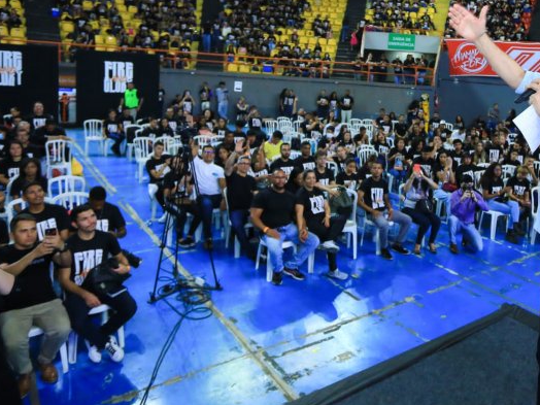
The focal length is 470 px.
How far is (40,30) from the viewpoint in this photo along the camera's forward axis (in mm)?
16668

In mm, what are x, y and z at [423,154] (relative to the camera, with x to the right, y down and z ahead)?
(2768, -875, 8440)

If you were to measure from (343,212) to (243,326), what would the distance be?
94.2 inches

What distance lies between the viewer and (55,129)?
30.0ft

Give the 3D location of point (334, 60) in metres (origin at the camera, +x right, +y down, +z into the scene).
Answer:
(2.88, -6.33, 20.92)

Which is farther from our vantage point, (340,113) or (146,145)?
(340,113)

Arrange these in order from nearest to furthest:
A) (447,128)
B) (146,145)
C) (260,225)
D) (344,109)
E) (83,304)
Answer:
(83,304)
(260,225)
(146,145)
(447,128)
(344,109)

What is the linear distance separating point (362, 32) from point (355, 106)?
428 cm

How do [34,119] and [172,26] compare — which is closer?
[34,119]

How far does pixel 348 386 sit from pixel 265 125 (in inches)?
505

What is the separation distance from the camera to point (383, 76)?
19.3 meters

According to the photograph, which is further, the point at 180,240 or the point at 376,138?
the point at 376,138

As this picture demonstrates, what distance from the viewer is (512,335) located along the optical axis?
330 cm

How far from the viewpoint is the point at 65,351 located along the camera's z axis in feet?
12.2

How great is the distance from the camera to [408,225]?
21.8ft

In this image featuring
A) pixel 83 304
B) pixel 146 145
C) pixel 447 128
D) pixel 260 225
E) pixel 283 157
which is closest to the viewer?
pixel 83 304

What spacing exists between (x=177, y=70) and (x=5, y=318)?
1382cm

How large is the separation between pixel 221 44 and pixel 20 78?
323 inches

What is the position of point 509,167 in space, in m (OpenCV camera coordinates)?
(4.69, -0.69, 9.08)

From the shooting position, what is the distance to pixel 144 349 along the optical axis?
4.06 m

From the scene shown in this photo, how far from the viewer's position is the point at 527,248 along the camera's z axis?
7028 millimetres

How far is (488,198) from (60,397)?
265 inches

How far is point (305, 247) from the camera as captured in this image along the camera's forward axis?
5.62m
